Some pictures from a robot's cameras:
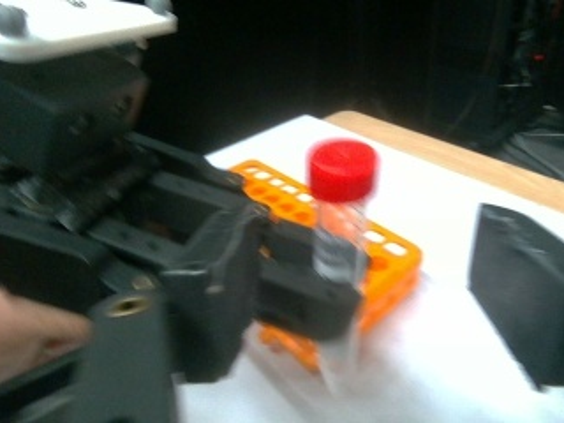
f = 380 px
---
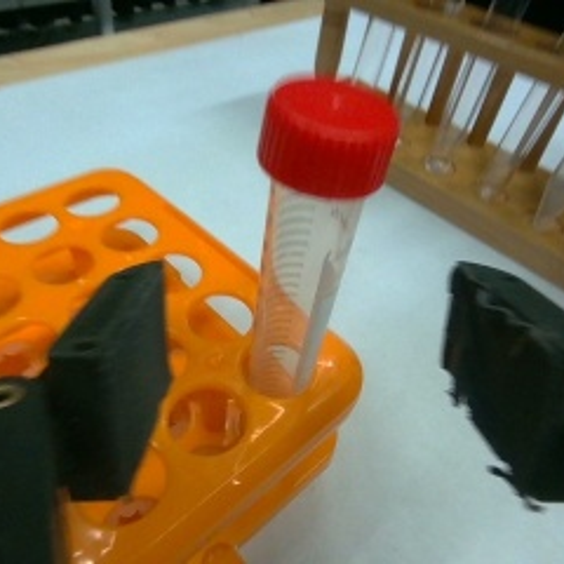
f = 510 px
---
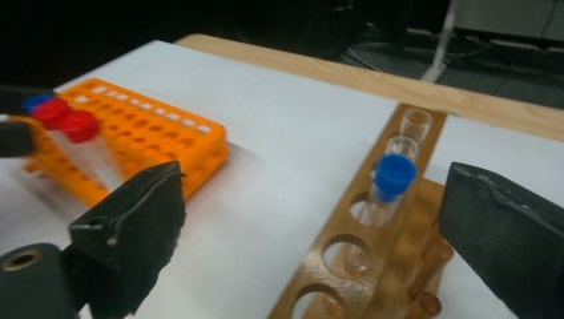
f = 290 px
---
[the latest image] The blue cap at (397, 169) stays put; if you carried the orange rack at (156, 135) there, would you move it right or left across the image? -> right
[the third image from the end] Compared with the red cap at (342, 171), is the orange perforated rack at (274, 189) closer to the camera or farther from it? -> farther
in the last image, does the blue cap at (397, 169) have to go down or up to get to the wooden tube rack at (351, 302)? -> down
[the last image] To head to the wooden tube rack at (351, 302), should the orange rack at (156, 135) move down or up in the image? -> down
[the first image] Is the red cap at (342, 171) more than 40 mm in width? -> no
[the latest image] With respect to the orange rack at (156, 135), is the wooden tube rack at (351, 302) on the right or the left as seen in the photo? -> right
